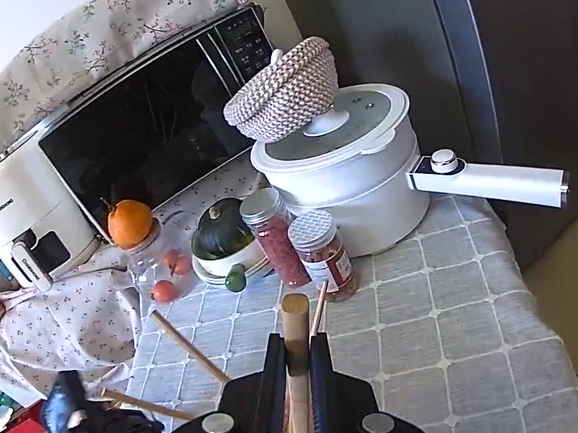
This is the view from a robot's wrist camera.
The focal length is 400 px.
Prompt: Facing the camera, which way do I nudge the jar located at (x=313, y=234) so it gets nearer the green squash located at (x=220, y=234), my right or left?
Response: Right

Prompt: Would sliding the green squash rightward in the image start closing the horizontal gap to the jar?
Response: Yes

